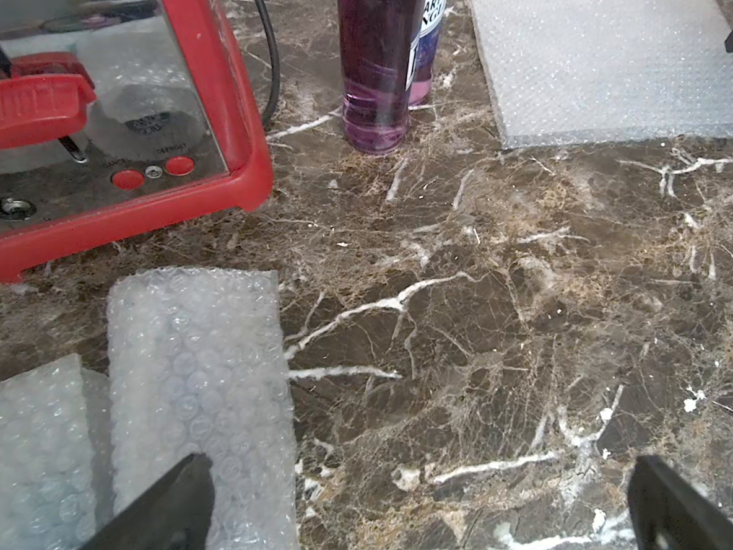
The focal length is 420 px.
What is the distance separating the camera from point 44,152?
8.82 inches

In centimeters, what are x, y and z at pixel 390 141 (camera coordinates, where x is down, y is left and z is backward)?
(-10.0, -2.0, -32.6)

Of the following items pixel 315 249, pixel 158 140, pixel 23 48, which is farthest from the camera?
pixel 315 249

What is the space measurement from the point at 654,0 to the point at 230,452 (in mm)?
588

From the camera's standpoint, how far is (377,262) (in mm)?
306

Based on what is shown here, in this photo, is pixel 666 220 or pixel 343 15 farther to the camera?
pixel 666 220

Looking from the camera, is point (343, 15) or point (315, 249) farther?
point (315, 249)

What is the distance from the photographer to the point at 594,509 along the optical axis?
24.8cm

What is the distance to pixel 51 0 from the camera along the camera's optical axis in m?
0.17

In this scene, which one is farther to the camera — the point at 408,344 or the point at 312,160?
the point at 312,160

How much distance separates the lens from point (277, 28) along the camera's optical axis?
0.39 m

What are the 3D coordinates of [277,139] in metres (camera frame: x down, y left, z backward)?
(-0.104, 0.071, -0.344)

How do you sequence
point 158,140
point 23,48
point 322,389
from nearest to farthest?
point 23,48 → point 158,140 → point 322,389

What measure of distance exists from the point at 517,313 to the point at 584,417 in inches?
2.99

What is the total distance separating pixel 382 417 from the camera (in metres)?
0.27

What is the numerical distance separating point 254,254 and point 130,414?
128 mm

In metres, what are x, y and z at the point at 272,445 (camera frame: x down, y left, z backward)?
(0.075, 0.043, -0.211)

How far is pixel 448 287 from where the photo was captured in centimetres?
29.9

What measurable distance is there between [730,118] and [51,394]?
1.820 feet

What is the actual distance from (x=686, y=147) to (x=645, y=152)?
4.7cm

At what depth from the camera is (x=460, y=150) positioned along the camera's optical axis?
0.34 metres

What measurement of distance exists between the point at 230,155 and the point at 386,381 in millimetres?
167

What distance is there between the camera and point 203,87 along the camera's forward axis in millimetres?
222
